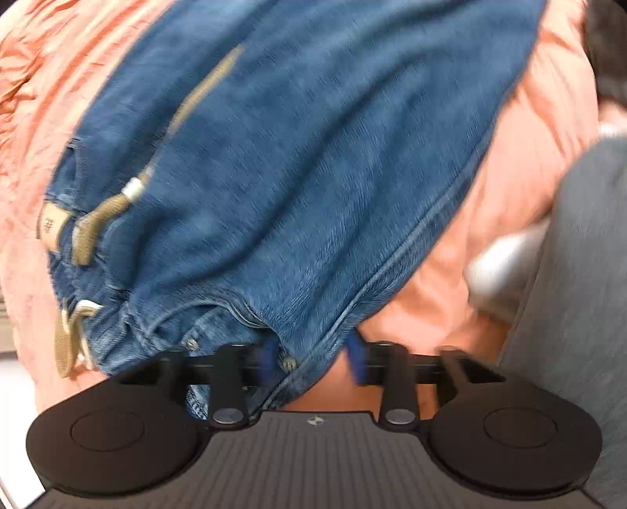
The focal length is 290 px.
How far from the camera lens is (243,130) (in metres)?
0.145

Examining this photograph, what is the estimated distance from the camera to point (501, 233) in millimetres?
140

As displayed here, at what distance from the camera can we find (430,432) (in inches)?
2.08

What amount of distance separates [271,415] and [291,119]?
0.136m

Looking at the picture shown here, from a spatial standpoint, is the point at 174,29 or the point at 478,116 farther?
the point at 174,29

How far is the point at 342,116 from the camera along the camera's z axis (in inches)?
5.46

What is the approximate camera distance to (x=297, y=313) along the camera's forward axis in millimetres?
133

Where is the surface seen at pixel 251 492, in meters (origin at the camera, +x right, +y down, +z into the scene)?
(-0.011, 0.041, 0.038)

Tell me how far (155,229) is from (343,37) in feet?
0.538

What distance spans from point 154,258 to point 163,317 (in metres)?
0.036

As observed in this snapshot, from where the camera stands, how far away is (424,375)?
9.0cm

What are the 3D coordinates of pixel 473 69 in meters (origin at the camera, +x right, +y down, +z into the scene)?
(0.103, -0.125, 0.138)

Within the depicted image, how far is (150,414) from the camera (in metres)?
0.054

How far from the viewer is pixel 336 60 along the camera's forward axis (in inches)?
5.50

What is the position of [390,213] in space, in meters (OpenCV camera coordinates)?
(0.037, -0.024, 0.139)

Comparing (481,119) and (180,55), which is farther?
(180,55)

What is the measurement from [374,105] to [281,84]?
0.054 m

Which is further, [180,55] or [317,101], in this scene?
[180,55]

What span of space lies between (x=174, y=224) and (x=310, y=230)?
0.257ft

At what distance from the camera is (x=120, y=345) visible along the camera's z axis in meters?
0.159

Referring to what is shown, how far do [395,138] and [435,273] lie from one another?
0.074 meters
